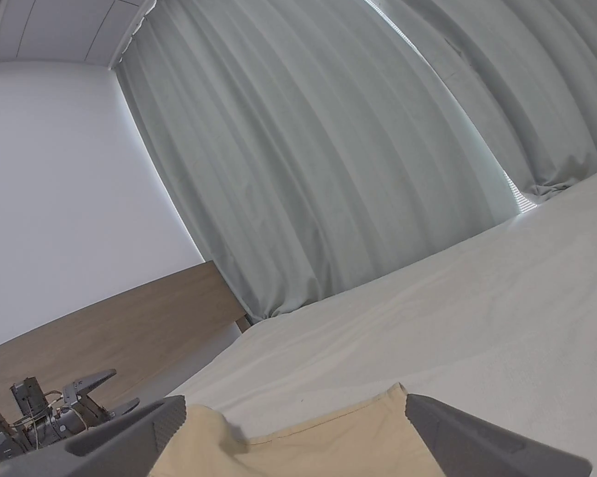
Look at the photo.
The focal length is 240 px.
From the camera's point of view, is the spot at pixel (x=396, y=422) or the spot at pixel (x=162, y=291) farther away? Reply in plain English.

Of the two, the spot at pixel (x=162, y=291) and the spot at pixel (x=396, y=422), the farther is the spot at pixel (x=162, y=291).

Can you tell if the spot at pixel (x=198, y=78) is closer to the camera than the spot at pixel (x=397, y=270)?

No.

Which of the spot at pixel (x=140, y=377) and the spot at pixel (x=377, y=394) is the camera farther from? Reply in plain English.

Measured from the camera, the farther of the spot at pixel (x=140, y=377) and the spot at pixel (x=377, y=394) is the spot at pixel (x=140, y=377).

